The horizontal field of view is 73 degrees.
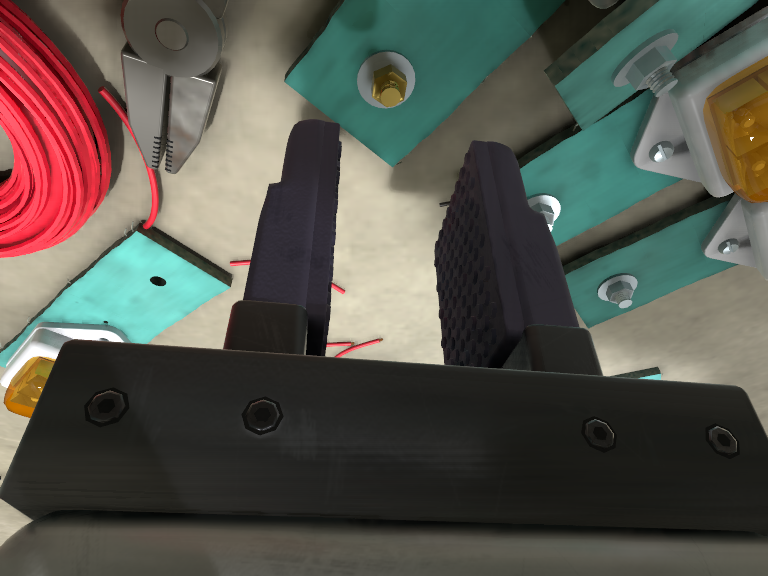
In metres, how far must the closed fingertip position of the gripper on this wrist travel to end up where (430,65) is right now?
0.06

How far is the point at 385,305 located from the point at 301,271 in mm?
179

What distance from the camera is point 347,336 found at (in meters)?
0.28

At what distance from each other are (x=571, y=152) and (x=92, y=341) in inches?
6.64

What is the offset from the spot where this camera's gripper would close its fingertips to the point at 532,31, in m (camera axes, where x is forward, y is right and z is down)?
(0.024, 0.042, -0.052)

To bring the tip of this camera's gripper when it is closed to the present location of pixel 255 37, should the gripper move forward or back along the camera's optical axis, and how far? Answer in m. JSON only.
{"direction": "forward", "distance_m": 0.029}

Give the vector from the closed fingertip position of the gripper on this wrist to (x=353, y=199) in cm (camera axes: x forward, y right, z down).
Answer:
(8.0, -1.5, -1.2)

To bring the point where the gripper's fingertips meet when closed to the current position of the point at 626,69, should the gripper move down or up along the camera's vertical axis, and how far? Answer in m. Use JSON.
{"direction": "up", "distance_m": 0.034}

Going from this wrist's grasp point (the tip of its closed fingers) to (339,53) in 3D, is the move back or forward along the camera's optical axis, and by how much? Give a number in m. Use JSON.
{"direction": "forward", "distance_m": 0.025}

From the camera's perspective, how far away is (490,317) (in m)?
0.09

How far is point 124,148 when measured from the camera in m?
0.19

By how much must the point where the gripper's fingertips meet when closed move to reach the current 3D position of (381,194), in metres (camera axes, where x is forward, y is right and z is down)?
(0.078, -0.003, -0.014)

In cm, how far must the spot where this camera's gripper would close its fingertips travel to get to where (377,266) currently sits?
11.1

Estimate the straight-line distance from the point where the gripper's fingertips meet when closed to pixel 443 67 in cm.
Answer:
5.6

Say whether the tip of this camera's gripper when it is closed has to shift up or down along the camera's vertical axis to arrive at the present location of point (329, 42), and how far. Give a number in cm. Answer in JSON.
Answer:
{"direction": "up", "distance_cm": 4.8}

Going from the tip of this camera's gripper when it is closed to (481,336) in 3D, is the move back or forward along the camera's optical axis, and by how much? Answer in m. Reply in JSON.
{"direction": "back", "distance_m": 0.032}

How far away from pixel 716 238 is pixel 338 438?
217 mm

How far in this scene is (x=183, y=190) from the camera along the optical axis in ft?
0.66

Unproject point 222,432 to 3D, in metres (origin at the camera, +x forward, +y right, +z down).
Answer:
(0.060, -0.019, 0.017)

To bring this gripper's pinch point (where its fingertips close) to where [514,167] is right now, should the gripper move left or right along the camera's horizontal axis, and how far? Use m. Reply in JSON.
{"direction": "right", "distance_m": 0.026}
